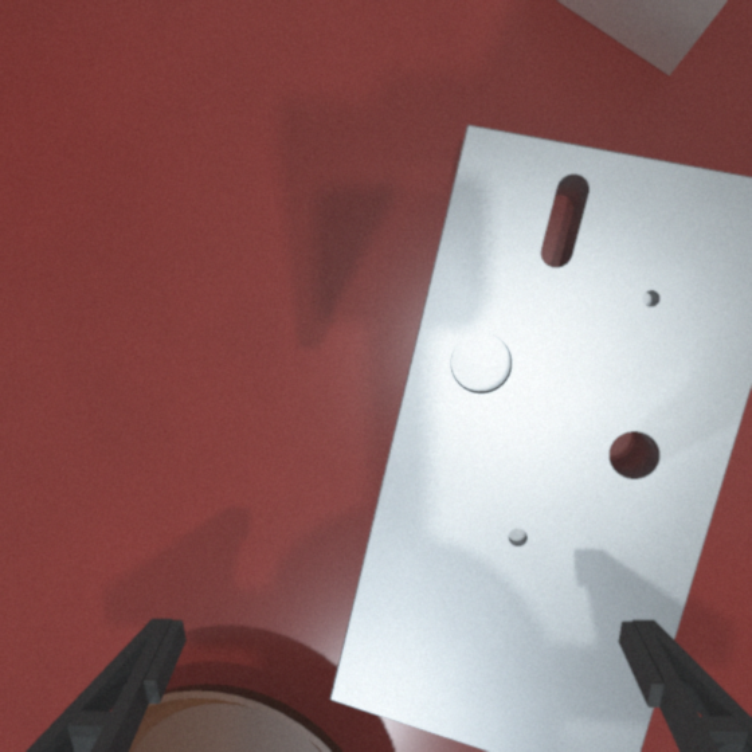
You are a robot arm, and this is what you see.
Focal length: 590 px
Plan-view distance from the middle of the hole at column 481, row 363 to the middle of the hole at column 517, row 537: 4.8 centimeters
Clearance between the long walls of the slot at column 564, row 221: 0.8 centimeters
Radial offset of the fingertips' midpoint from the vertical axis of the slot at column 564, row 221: 9.7 centimeters
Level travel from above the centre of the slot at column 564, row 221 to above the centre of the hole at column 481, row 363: 4.2 centimeters
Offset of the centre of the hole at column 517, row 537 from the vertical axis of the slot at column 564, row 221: 8.4 centimeters
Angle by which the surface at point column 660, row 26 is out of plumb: 0 degrees
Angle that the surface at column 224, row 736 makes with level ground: 0 degrees
